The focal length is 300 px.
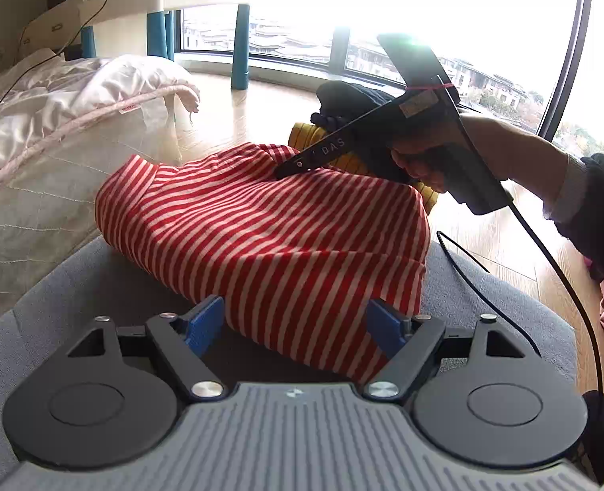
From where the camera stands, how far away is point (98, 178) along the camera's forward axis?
385 millimetres

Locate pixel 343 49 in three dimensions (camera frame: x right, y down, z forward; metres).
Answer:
(0.167, -0.773, 0.987)

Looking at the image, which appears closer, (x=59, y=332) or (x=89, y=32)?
(x=59, y=332)

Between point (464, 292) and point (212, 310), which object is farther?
point (464, 292)

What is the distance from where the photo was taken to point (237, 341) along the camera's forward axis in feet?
0.730

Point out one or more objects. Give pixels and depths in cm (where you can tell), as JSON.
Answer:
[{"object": "grey padded seat", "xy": [78, 301], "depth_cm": 21.6}, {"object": "black cable", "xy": [466, 280]}, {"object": "red-and-white striped garment", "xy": [277, 241]}]

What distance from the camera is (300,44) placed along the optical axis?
1.046m

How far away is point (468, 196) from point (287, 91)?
929 millimetres

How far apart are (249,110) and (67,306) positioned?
2.512 feet

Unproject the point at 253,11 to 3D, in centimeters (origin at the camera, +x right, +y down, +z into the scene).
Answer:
(-21.1, -100.6, 98.5)

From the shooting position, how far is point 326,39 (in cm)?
99.7

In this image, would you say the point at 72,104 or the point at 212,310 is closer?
the point at 212,310

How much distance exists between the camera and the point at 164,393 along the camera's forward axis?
57 mm

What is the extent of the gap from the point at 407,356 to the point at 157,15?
2.632 feet

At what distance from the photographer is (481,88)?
906mm

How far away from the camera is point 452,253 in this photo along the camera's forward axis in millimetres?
330

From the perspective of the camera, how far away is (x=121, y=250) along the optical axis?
23.0 centimetres

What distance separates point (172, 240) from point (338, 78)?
1.027 meters
